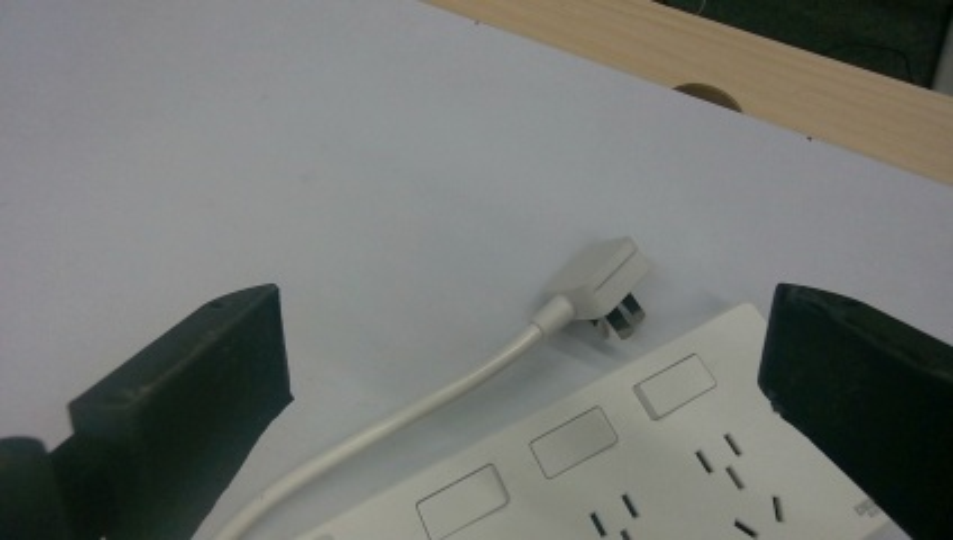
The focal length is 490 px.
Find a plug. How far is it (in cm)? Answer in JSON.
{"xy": [594, 282], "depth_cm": 18.5}
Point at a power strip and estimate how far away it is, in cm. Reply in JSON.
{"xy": [664, 455], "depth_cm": 17.0}
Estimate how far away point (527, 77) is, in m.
0.28
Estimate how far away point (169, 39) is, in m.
0.29
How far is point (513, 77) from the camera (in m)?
0.28
